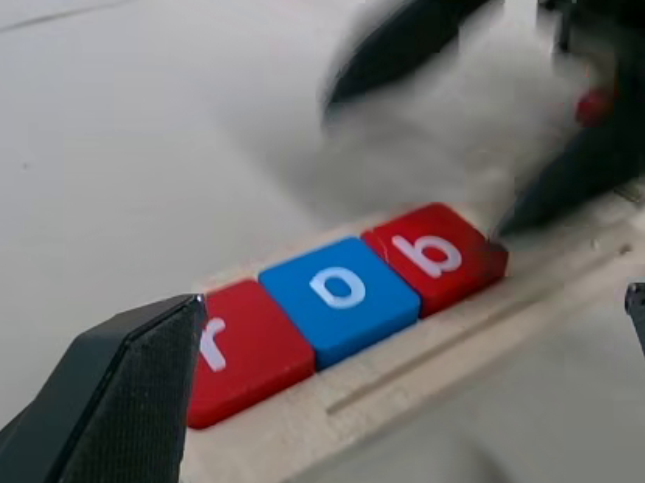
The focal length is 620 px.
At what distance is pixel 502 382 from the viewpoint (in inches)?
5.64

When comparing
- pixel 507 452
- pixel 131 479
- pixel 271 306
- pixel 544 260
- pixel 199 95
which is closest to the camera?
pixel 131 479

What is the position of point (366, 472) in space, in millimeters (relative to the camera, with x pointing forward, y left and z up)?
(124, -9, -48)

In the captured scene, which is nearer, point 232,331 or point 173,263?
point 232,331

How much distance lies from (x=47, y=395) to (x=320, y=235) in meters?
0.121

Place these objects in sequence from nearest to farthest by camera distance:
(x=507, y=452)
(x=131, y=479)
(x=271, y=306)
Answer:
(x=131, y=479) → (x=507, y=452) → (x=271, y=306)

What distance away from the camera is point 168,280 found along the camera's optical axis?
0.554 feet

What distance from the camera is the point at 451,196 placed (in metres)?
0.202

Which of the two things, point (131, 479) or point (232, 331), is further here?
point (232, 331)

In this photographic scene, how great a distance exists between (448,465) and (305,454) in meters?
0.030

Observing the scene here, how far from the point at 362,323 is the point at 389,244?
0.030 meters

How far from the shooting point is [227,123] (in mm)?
231

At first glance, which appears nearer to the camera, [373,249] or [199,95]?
[373,249]

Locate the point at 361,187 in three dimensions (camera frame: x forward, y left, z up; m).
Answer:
(0.205, -0.013, 0.018)

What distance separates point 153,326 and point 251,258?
92mm

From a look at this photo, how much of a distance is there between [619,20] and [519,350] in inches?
3.58

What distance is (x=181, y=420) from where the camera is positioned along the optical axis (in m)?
0.091

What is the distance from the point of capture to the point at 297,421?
0.427 feet

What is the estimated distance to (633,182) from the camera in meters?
0.149

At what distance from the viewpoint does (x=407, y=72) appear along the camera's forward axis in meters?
0.203

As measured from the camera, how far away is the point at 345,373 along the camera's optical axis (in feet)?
0.460

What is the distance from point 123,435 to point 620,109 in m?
0.137

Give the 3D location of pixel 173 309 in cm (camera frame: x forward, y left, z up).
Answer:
(9.3, 2.2, -1.0)
